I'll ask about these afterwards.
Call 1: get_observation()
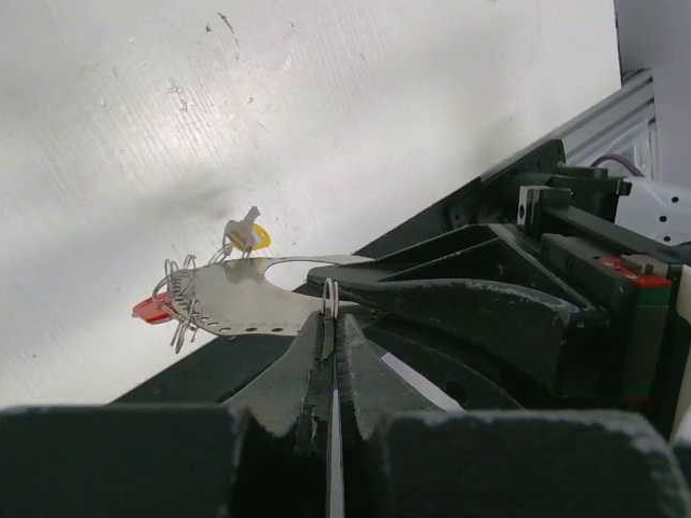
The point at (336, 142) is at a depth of 43.2 cm.
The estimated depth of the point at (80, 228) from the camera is 33.9 cm.
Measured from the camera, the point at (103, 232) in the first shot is 34.7 cm away.
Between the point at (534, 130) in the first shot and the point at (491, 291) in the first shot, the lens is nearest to the point at (491, 291) in the first shot.
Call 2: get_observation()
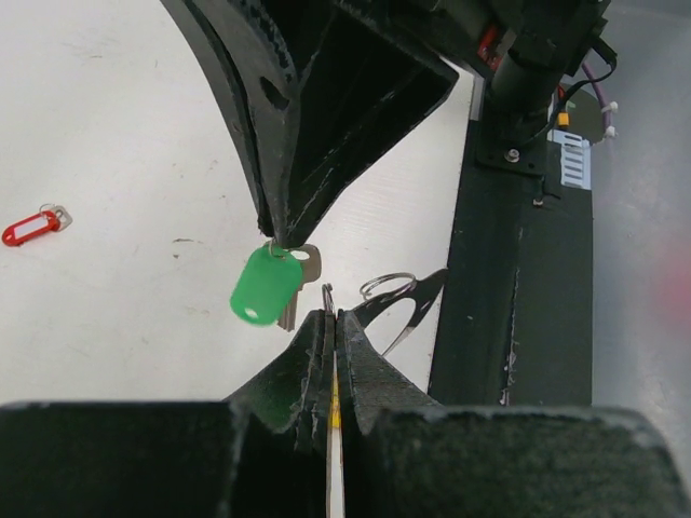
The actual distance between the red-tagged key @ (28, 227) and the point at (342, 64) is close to 40.2 cm.
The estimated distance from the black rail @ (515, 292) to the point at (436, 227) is 9.0 cm.
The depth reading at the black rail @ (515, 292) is 40.4 cm.
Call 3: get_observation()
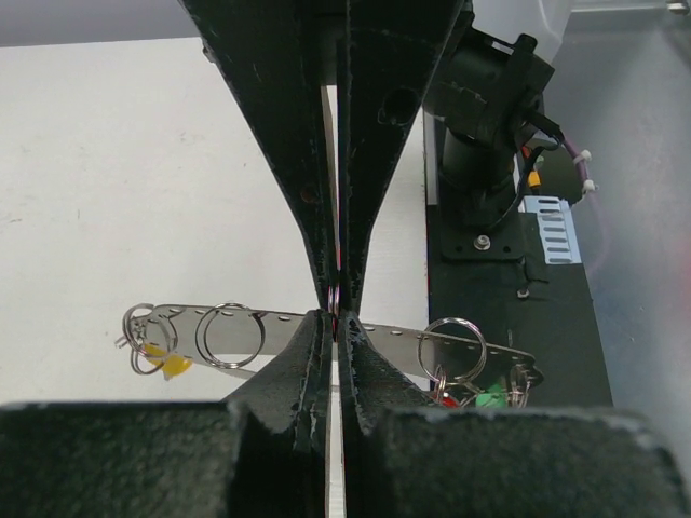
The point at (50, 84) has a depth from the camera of 58.0 cm.
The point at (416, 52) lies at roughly 9.4 cm from the camera.
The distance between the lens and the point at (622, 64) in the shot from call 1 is 67.1 cm.
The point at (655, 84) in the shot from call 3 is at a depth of 49.6 cm.
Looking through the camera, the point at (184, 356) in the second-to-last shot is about 36.6 cm away.
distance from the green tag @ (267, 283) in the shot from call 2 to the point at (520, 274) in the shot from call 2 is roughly 30.2 cm
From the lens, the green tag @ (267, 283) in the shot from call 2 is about 17.4 cm away.
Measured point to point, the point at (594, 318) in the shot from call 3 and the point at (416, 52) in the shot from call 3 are 34.0 cm apart.
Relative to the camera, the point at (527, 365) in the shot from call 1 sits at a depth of 12.8 cm.
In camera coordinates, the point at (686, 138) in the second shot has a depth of 49.9 cm.
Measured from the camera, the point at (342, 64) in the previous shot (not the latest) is 11.4 cm away.
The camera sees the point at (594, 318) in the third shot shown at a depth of 36.7 cm.
